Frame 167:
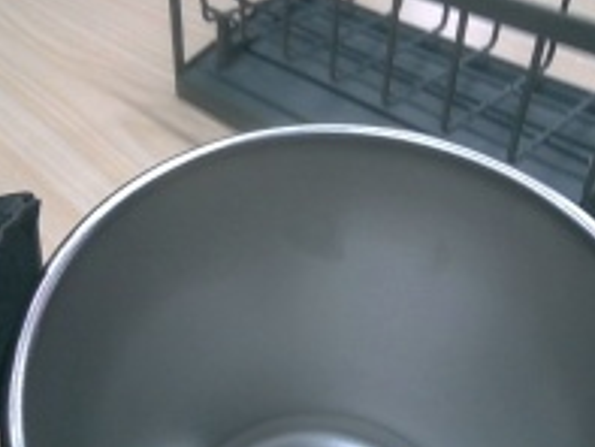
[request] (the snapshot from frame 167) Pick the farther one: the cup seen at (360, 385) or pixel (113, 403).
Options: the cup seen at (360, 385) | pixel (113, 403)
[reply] the cup seen at (360, 385)
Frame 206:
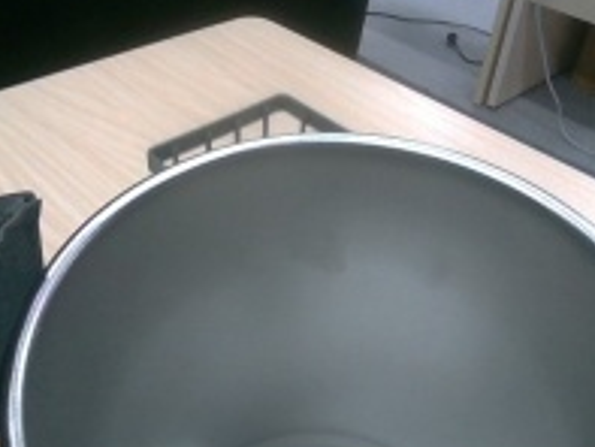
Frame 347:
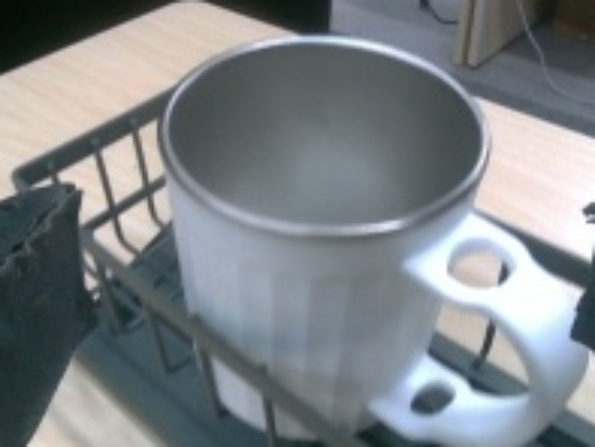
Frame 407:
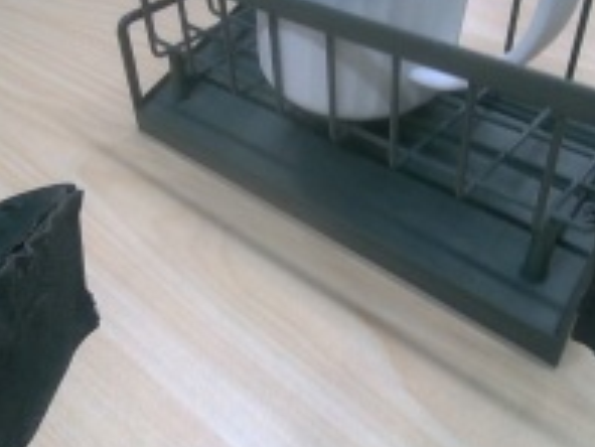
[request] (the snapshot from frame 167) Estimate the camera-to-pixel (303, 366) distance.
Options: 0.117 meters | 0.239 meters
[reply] 0.117 meters
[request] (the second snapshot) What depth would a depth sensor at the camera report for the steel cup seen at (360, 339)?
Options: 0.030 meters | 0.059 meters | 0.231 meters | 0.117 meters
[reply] 0.117 meters
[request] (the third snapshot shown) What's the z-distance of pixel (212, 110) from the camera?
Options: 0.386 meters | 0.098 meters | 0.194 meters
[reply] 0.194 meters
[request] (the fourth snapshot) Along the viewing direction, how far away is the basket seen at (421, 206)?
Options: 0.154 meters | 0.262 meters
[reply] 0.262 meters
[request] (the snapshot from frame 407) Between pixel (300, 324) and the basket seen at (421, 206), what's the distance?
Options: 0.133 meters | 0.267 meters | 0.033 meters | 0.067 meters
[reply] 0.067 meters
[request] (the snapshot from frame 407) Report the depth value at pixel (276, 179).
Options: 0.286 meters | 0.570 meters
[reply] 0.286 meters
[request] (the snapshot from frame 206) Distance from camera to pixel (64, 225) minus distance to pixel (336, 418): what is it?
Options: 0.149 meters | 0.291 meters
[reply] 0.291 meters
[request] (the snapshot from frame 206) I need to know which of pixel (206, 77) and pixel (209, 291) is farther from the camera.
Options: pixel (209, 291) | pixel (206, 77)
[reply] pixel (206, 77)
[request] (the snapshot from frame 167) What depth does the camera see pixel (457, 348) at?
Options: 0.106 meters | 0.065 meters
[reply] 0.106 meters
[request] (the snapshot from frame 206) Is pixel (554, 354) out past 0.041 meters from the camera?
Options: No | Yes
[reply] Yes
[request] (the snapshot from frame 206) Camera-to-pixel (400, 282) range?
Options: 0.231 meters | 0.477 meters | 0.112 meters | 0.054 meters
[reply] 0.112 meters
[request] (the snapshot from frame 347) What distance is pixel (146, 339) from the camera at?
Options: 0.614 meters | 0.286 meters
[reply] 0.286 meters
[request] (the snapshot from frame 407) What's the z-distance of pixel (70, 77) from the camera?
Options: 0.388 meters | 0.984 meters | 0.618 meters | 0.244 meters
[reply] 0.388 meters
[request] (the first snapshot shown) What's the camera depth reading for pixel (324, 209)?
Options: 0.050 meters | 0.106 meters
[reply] 0.106 meters
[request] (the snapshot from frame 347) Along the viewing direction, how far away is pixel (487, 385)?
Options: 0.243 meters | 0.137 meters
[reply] 0.243 meters
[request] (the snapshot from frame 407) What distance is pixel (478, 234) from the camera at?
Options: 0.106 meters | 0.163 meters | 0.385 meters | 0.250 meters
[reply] 0.250 meters
